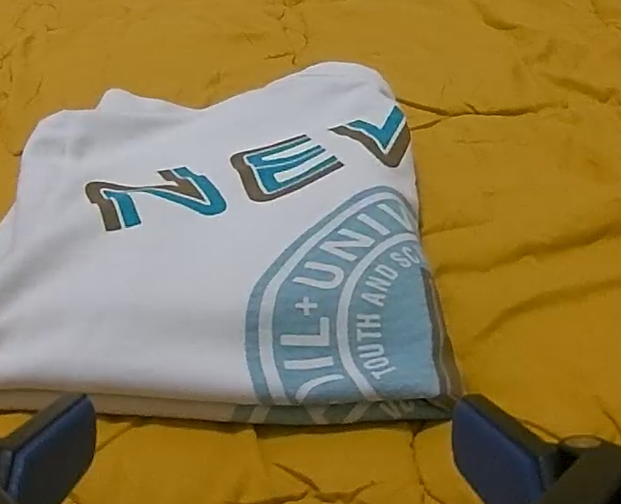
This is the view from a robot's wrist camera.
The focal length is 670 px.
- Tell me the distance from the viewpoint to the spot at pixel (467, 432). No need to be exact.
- 12 cm
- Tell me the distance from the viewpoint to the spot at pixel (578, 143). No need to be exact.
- 45 cm
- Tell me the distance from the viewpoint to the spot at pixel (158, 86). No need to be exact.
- 59 cm
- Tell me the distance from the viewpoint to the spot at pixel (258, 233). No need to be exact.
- 33 cm
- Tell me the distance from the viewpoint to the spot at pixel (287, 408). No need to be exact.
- 27 cm
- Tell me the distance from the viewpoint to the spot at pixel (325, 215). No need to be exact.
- 33 cm
